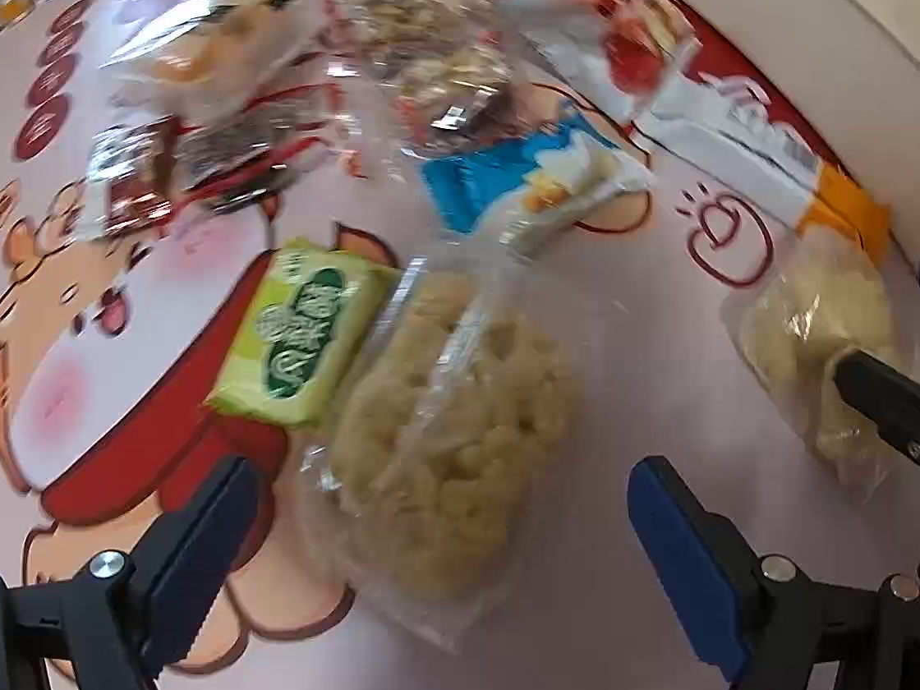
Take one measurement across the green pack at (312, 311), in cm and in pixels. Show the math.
Physical size ≈ 6.0 cm
Edge pixels: (259, 419), (343, 251)
Size in the image = √((343 - 259)² + (419 - 251)²) = 188 px
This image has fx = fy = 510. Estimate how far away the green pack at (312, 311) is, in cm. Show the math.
Distance = focal length · physical size / size in the image = 510 · 6.0 / 188 = 16.3 cm
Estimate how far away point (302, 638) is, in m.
0.132
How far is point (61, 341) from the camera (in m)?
0.179
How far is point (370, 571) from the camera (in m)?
0.141
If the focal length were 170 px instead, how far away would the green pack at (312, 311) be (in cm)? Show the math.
Distance = focal length · physical size / size in the image = 170 · 6.0 / 188 = 5.4 cm
